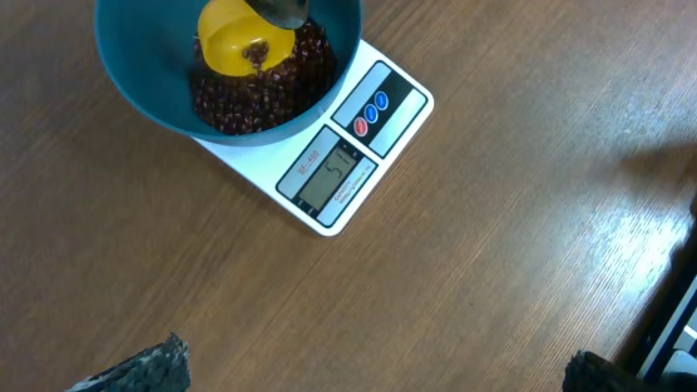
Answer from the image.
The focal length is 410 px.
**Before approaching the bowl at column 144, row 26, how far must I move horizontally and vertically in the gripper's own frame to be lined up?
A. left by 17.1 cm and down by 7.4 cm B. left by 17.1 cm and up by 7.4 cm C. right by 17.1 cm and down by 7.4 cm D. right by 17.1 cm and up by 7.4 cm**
B

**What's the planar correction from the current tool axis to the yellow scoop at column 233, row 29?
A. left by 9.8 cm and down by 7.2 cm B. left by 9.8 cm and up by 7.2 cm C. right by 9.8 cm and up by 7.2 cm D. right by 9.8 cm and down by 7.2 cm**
B

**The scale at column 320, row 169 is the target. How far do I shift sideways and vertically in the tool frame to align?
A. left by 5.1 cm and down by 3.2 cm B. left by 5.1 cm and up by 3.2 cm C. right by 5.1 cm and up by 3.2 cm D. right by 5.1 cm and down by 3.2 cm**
A

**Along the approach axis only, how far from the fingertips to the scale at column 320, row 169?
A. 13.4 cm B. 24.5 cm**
B

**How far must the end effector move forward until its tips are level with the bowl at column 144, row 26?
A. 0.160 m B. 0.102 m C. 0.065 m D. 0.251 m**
D

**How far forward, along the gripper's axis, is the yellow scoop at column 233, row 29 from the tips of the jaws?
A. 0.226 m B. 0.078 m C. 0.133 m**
A

